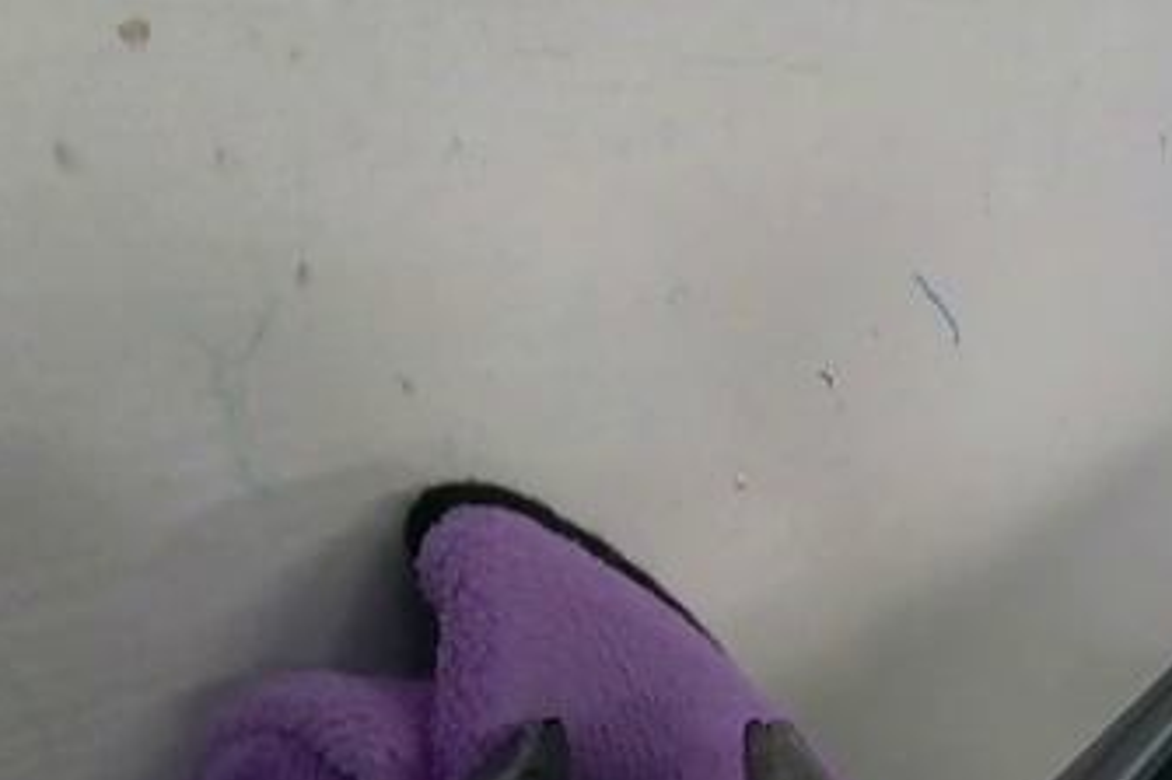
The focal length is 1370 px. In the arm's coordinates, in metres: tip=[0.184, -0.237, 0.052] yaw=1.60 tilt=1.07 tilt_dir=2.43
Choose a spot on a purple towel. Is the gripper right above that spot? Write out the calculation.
Purple towel: at (327, 764)
Spot straight below the gripper: (495, 695)
Offset right in the image ≈ -0.019 m
Offset up in the image ≈ -0.005 m
Image right, in the arm's axes = (cos(yaw), sin(yaw)) = (cos(1.60), sin(1.60)) = (-0.029, 1.000)
Image up, in the arm's axes = (-sin(yaw), cos(yaw)) = (-1.000, -0.029)
Move = offset right × image right + offset up × image up = -0.019 × (-0.029, 1.000) + (-0.005) × (-1.000, -0.029) = (0.006, -0.019) m
Target = tip + move = (0.184, -0.237) + (0.006, -0.019) = (0.190, -0.256) m
Length of the move = √(0.006² + (-0.019)²) = 0.01992 m
Lined up (within 0.02 m)? 0.01992 < 0.02, so yes
